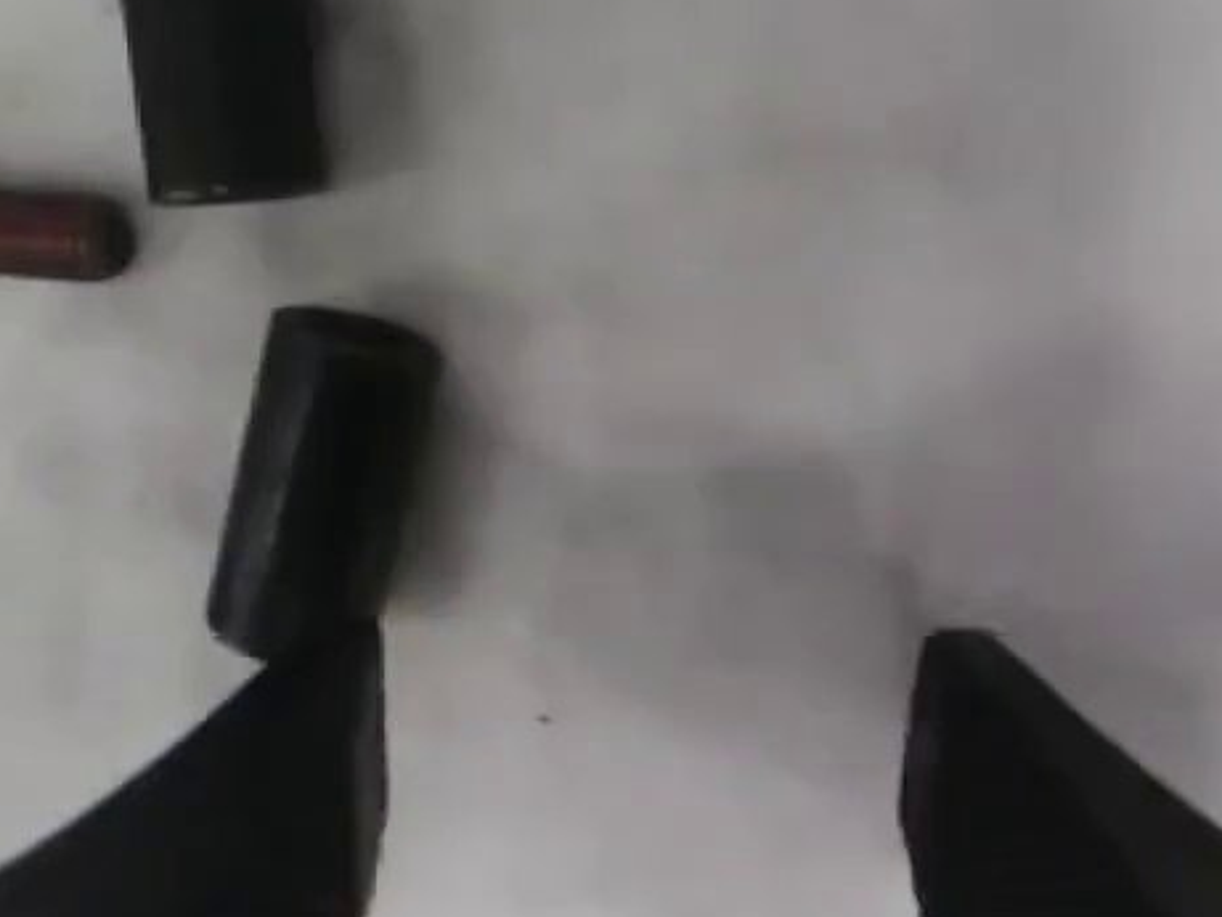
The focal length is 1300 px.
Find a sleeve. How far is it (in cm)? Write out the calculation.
Pixel: (330, 478)
Edge pixels: (238, 471), (414, 510)
Size in the image = √((414 − 238)² + (510 − 471)²) = 180 px
Real size ≈ 1.8 cm
Depth = focal length × real size ÷ size in the image = 1300 × 1.8 ÷ 180 = 13.0 cm
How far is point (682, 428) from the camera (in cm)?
13.9
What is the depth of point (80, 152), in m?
0.150
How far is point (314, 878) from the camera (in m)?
0.106
